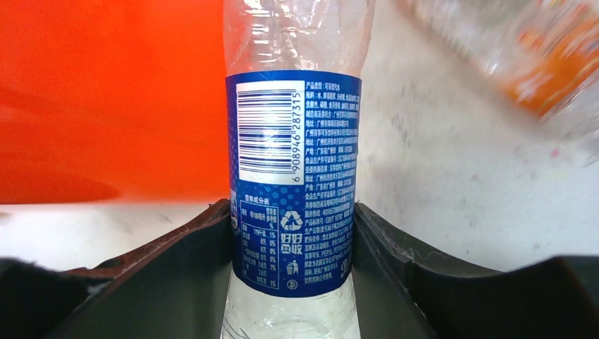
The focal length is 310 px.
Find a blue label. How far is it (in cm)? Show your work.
Pixel: (294, 107)
Opposite edges: (293, 70), (293, 296)
Apparent span = 296 − 70 = 226 px
Real span ≈ 7.4 cm
Depth = focal length × real span ÷ apparent span = 310 × 7.4 ÷ 226 = 10.2 cm
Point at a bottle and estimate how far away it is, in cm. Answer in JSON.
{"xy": [296, 42], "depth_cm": 9.4}
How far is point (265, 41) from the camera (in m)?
0.10
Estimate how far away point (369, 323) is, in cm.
10.3
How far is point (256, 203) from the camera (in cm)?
10.2
